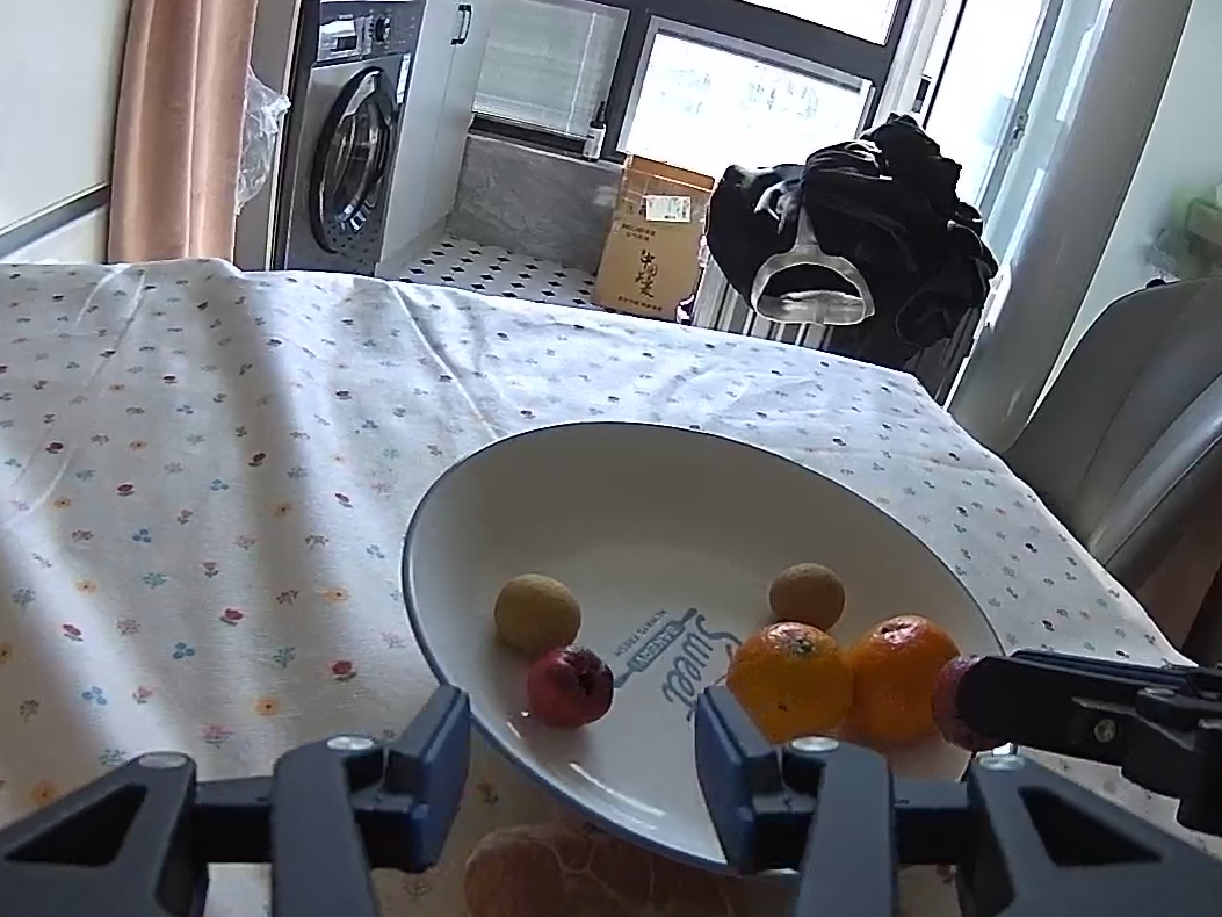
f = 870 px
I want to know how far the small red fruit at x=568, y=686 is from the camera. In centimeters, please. roughly 25 centimeters
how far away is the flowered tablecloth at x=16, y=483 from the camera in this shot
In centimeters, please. roughly 28 centimeters
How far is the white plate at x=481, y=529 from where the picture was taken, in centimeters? roughly 29 centimeters
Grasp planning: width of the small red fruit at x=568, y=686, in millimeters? roughly 26 millimeters
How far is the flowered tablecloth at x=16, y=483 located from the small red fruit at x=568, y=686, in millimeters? roughly 223 millimeters
